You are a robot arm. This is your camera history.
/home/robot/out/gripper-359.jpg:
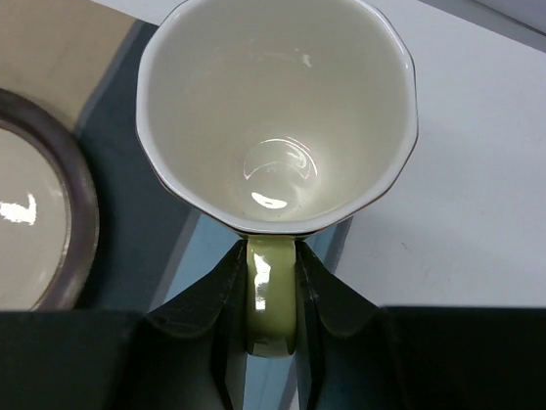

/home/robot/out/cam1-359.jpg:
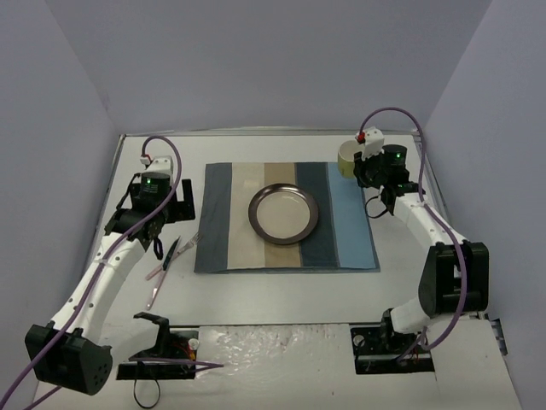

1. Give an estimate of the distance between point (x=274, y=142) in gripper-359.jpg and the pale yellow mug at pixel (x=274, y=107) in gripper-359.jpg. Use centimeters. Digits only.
1.6
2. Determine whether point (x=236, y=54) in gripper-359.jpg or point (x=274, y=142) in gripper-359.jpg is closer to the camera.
point (x=236, y=54) in gripper-359.jpg
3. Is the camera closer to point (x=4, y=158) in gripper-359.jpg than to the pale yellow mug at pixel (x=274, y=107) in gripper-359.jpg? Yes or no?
no
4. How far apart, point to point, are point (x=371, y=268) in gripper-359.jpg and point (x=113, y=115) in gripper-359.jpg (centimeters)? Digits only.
24.3
